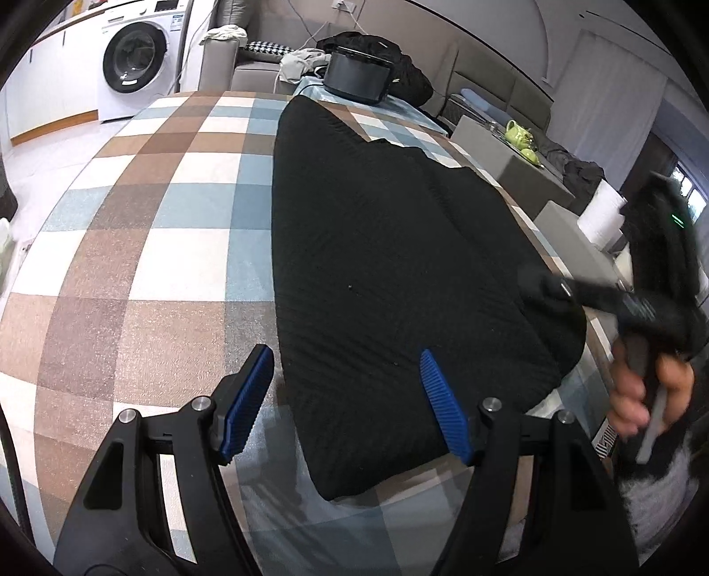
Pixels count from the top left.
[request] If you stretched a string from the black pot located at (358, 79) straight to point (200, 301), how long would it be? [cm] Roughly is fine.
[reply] about 128 cm
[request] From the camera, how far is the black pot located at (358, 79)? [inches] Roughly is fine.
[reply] about 40 in
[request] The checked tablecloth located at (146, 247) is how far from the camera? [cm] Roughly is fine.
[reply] about 17 cm
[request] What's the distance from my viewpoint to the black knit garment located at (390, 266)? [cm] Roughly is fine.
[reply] about 22 cm
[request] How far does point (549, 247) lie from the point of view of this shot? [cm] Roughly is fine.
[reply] about 44 cm
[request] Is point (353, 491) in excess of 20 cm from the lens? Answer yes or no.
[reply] no
